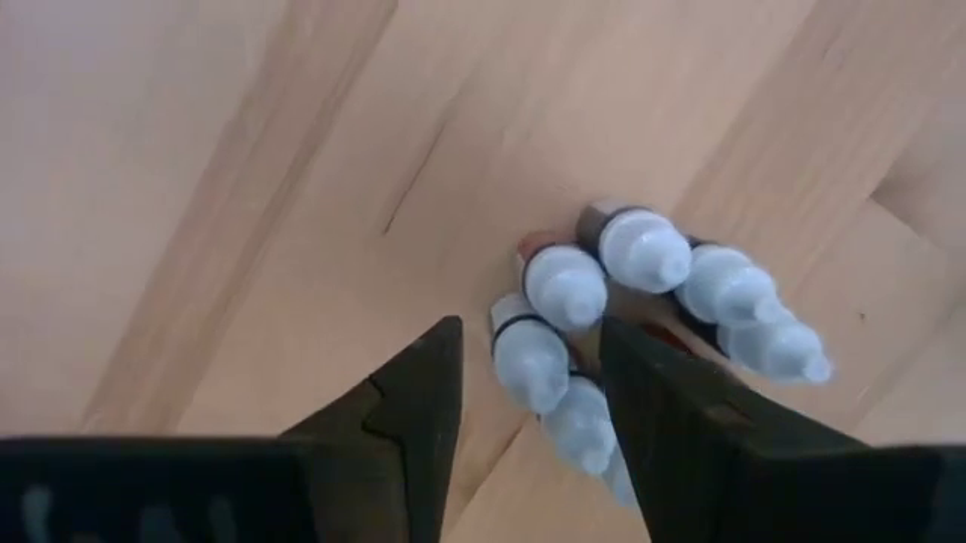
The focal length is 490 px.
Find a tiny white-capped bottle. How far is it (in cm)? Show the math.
Pixel: (628, 236)
Endpoints: (607, 271), (662, 216)
Size in pixels = √((662 − 607)² + (271 − 216)²) = 78 px
Real size ≈ 1.7 cm
Distance from the camera = focal length × real size / size in pixels = 490 × 1.7 / 78 = 10.7 cm
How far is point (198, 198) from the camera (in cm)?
13.3
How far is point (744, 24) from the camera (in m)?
0.13
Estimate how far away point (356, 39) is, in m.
0.12
